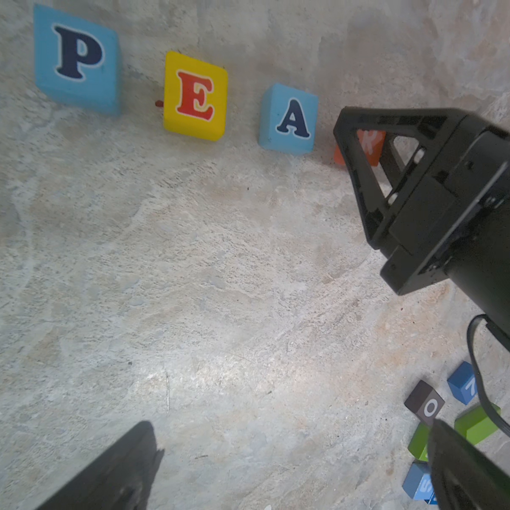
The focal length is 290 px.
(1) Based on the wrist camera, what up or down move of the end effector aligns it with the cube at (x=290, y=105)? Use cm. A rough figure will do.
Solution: up by 9 cm
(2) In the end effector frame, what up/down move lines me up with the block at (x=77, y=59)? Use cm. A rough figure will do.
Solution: up by 11 cm
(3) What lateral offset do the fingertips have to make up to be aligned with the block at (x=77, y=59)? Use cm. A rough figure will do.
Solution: left by 9 cm
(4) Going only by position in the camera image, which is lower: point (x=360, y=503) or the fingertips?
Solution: point (x=360, y=503)
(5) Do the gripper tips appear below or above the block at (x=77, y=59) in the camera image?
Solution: below
